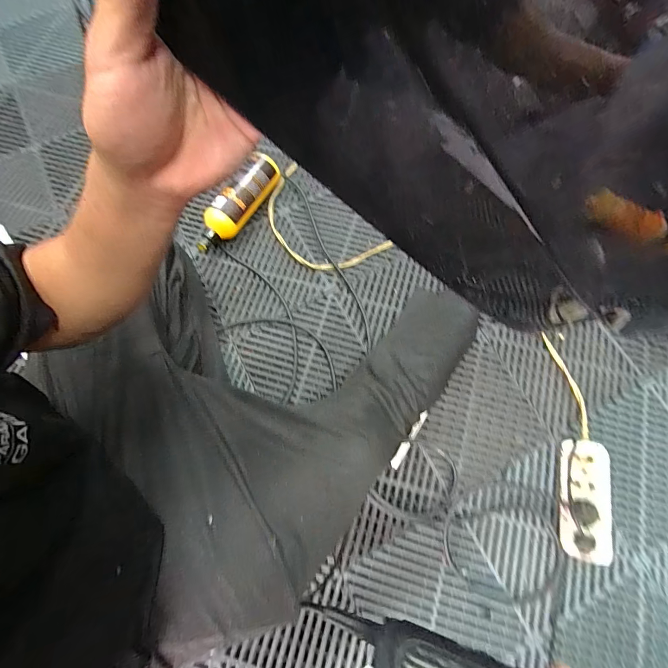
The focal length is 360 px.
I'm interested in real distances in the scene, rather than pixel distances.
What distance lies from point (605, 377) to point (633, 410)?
2.58 inches

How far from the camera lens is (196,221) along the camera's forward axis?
0.697 metres

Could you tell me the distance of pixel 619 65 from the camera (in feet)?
0.431

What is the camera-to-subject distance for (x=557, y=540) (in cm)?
54.0

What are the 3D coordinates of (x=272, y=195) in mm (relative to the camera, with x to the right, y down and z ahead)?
(-123, -275, 702)

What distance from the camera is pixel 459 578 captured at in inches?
20.92

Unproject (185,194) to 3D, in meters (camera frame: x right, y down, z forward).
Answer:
(-0.093, -0.087, 0.219)

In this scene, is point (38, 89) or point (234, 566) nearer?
point (234, 566)

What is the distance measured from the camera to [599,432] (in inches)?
23.34

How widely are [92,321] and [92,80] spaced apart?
22.9 centimetres

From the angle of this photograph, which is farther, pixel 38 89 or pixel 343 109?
pixel 38 89

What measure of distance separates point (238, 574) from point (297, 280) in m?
0.456

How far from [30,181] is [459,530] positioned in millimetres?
1028

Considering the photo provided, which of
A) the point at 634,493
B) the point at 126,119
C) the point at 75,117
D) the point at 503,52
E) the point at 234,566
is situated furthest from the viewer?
the point at 75,117

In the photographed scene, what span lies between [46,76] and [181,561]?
1.032 metres

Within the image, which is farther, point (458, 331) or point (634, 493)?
point (634, 493)

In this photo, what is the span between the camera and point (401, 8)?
13.9cm

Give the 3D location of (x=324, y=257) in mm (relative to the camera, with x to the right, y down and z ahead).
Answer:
(-19, -147, 673)

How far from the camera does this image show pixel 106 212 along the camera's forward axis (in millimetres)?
233

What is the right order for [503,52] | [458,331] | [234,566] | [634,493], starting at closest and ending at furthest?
[503,52]
[234,566]
[458,331]
[634,493]

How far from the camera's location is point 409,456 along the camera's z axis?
579mm

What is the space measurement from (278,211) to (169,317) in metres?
0.319

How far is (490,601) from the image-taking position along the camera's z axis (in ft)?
1.717
